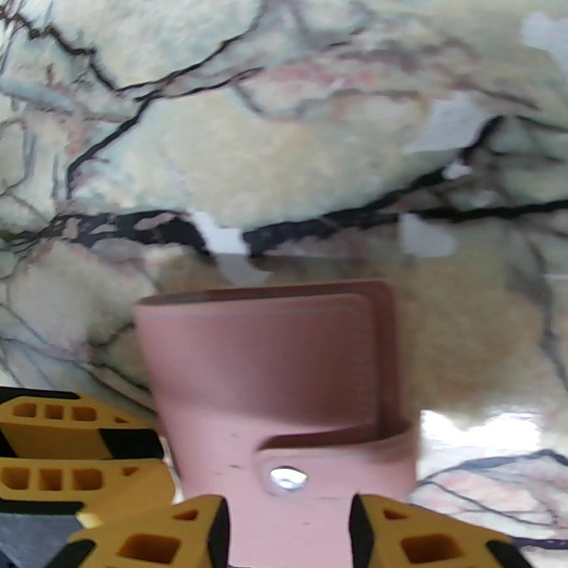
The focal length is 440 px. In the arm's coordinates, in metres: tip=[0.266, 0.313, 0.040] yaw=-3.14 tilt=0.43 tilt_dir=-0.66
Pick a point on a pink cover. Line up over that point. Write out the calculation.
Pink cover: pixel (286, 376)
Going straight down, the gripper lands at: (332, 429)
Error right in the picture: about -0.014 m
Error up in the picture: about 0.014 m
Picture right, in the arm's axes = (cos(yaw), sin(yaw)) = (cos(-3.14), sin(-3.14)) = (-1.000, -0.002)
Picture up, in the arm's axes = (-sin(yaw), cos(yaw)) = (0.002, -1.000)
Move = error right * picture right + error up * picture up = -0.014 * (-1.000, -0.002) + 0.014 * (0.002, -1.000) = (0.014, -0.014) m
New position = tip + move = (0.266, 0.313) + (0.014, -0.014) = (0.280, 0.299) m
Length of the move = sqrt(0.014^2 + (-0.014)^2) = 0.01980 m
Already lined up (within 0.02 m)? 0.01980 < 0.02, so yes
